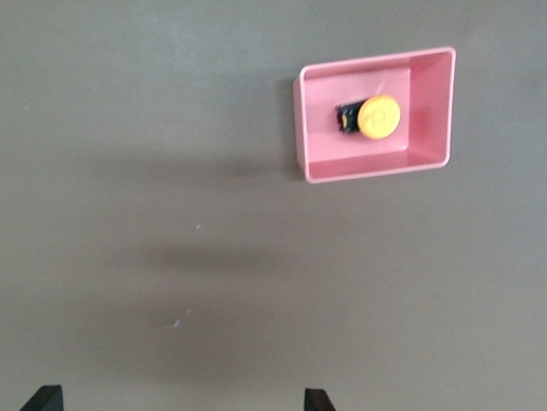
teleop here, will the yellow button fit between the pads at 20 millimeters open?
No.
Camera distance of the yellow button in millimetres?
Roughly 380 millimeters.
